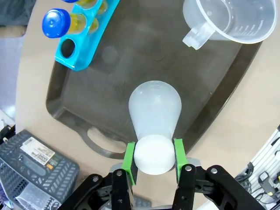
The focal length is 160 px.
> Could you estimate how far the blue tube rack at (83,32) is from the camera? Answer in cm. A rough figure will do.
19 cm
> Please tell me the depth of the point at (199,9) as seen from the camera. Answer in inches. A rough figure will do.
5 in
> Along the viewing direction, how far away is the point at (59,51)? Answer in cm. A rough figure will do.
20 cm
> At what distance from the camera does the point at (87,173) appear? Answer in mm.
382 mm
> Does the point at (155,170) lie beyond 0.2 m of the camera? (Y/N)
N
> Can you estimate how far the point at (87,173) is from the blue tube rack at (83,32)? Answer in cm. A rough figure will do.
34 cm
